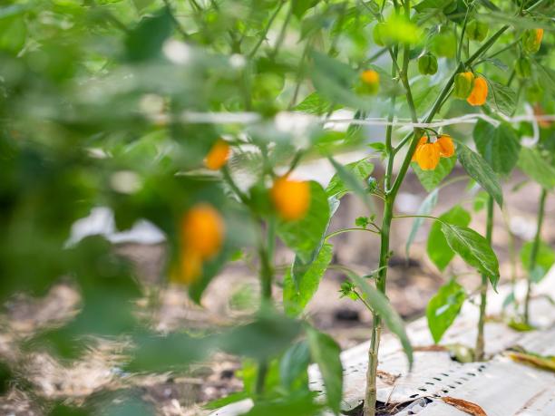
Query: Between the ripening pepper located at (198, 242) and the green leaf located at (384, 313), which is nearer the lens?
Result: ripening pepper
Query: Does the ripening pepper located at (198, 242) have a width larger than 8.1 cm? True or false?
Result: false
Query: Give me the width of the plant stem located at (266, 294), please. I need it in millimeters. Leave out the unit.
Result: 11
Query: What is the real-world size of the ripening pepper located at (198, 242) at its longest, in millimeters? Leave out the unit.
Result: 69
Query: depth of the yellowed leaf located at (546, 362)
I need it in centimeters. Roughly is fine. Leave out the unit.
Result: 160
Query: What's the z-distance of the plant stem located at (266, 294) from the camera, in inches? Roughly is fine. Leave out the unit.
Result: 38
